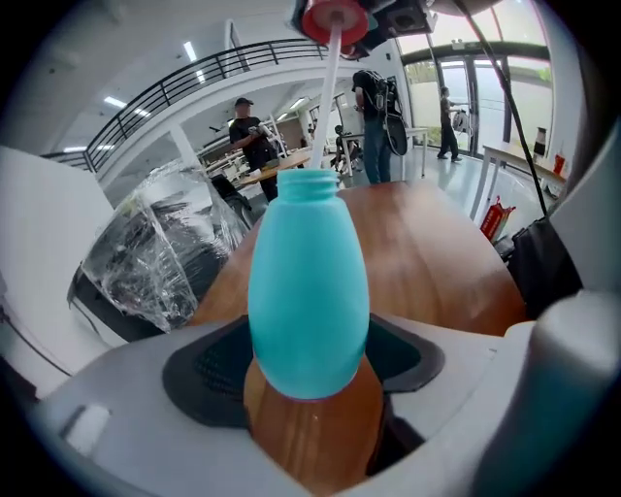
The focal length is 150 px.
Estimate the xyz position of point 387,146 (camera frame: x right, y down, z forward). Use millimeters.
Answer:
(855, -1077, 1322)

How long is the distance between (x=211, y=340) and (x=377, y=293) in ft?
0.654

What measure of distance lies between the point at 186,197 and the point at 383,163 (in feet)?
6.388

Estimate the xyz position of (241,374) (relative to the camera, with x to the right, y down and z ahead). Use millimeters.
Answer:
(-36, 69, 58)

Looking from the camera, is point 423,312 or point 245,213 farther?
point 245,213

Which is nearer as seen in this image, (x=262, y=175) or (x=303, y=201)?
(x=303, y=201)

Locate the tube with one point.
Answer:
(328,87)

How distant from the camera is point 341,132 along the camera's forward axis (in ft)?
8.305

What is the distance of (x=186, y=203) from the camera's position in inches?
14.51

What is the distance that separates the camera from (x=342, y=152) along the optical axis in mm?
2613

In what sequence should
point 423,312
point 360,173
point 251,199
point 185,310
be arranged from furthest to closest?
point 251,199
point 360,173
point 185,310
point 423,312

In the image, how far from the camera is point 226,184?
119.8 cm

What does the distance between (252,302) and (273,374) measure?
4.5cm

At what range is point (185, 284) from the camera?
0.311 metres

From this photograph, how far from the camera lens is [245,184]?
132.1 centimetres

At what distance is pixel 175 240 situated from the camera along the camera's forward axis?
1.142 ft

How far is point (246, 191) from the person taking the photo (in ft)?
11.303

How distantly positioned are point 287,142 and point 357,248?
17.002ft

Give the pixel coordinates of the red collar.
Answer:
(334, 17)
